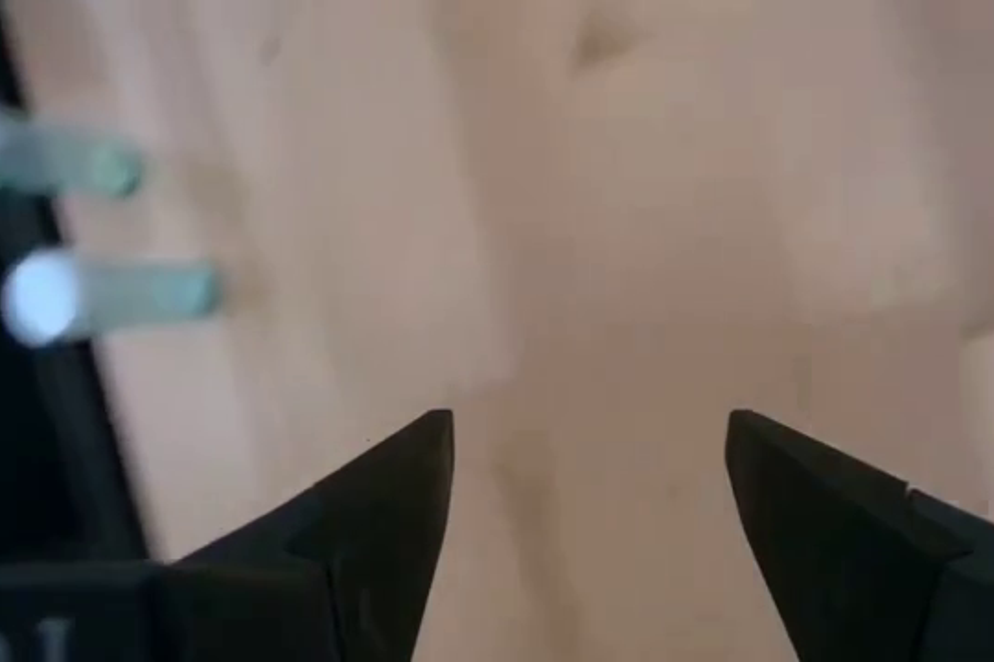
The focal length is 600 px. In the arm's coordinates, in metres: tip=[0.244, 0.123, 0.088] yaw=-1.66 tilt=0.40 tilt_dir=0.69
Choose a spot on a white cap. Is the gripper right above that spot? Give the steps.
White cap: at (41, 287)
Going straight down, the gripper lands at: (656, 366)
Gap right in the picture ≈ -0.180 m
Gap up in the picture ≈ 0.025 m
Picture right, in the arm's axes = (cos(yaw), sin(yaw)) = (cos(-1.66), sin(-1.66)) = (-0.089, -0.996)
Picture up, in the arm's axes = (-sin(yaw), cos(yaw)) = (0.996, -0.089)
Move = gap right · picture right + gap up · picture up = -0.180 · (-0.089, -0.996) + 0.025 · (0.996, -0.089) = (0.041, 0.177) m
New position = tip + move = (0.244, 0.123) + (0.041, 0.177) = (0.285, 0.300) m
Length of the move = √(0.041² + 0.177²) = 0.182 m
Lined up (within 0.02 m)? 0.182 ≥ 0.02, so no
